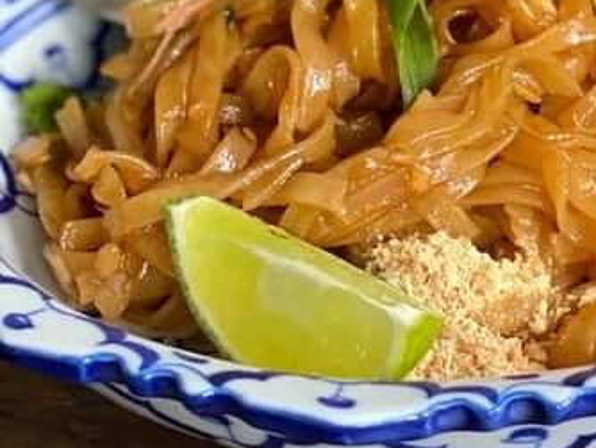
<question>Find the depth of the pad thai noodles.</question>
<answer>Roughly 20.8 inches.</answer>
<question>Width of the lime wedge greater than 0.4 inches? Answer yes or no.</question>
<answer>Yes</answer>
<question>Distance from the crushed peanut located at <471, 304> to the pad thai noodles located at <457, 113>?</question>
<answer>I'd say 1.6 inches.</answer>
<question>Width across the crushed peanut, please.</question>
<answer>Best guess: 1.5 inches.</answer>
